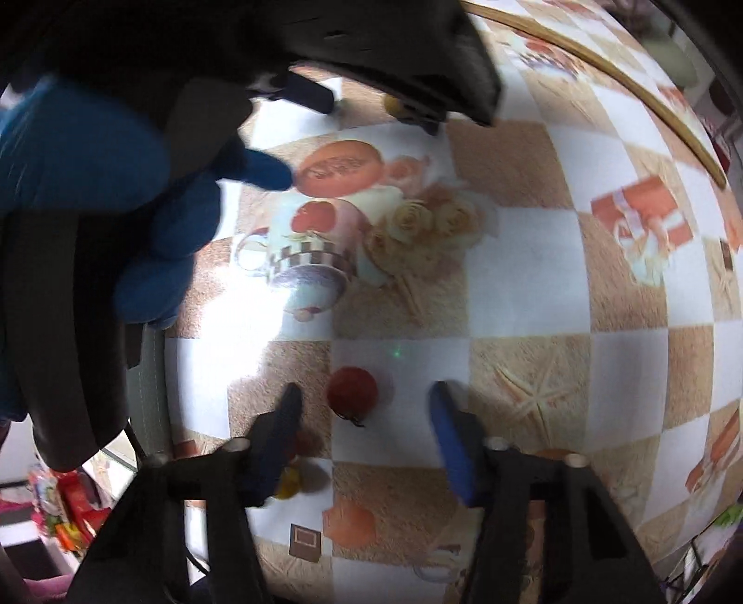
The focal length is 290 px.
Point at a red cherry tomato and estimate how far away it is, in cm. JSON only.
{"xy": [351, 391], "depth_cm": 11.5}
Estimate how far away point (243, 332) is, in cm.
15.2
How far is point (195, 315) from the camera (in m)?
0.16
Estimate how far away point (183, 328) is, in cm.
16.5
